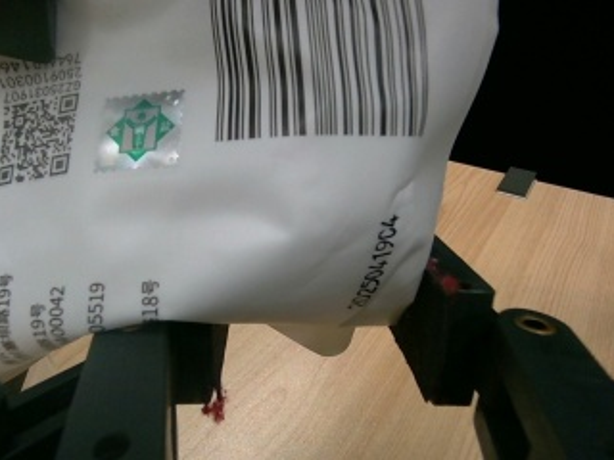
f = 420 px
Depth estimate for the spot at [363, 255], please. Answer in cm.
6.2 cm
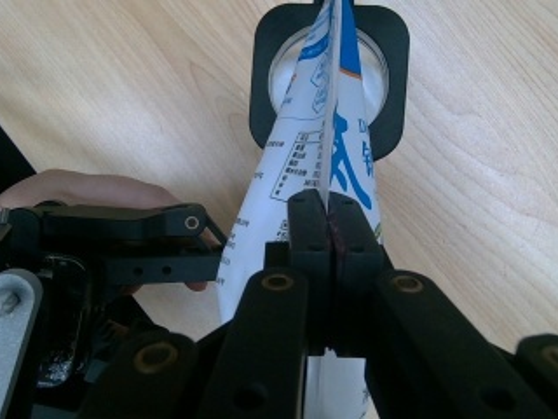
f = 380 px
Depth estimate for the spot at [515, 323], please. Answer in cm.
25.0 cm
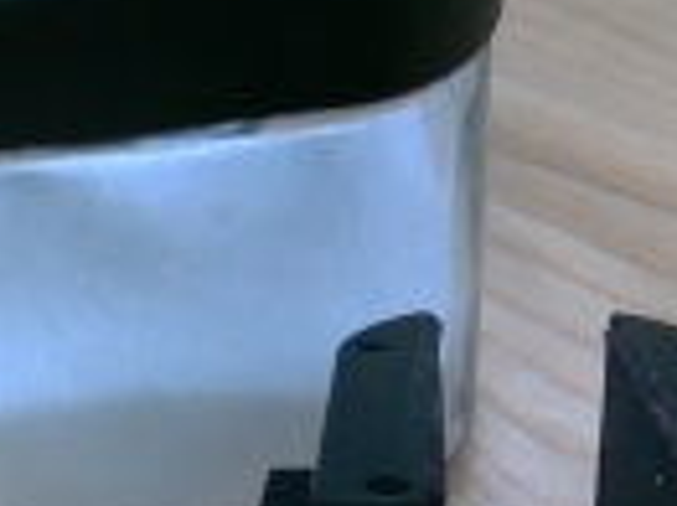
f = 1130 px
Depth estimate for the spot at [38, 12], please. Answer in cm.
8.8 cm
